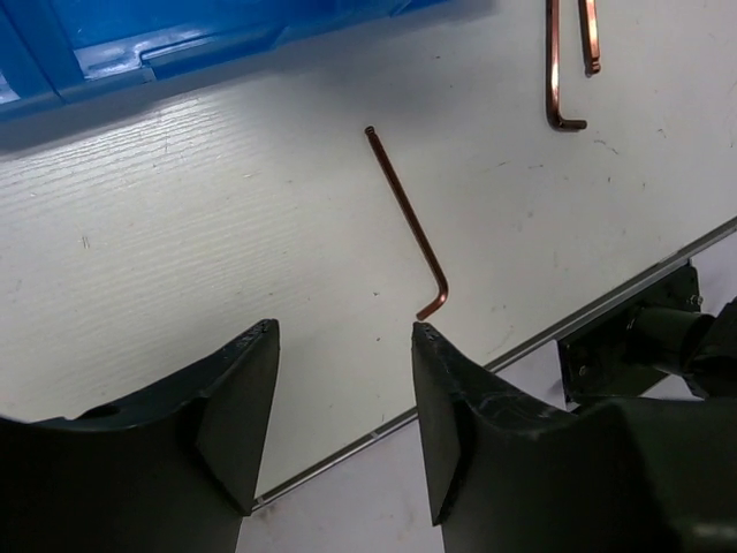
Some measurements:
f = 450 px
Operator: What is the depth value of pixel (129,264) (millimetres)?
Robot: 263 mm.
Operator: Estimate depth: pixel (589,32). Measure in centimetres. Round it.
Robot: 37 cm.
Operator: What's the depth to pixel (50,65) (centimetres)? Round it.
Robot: 18 cm.
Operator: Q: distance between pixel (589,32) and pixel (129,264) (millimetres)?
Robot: 398 mm.
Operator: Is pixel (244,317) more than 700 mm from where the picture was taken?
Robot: No.
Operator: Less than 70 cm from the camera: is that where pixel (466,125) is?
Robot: Yes.
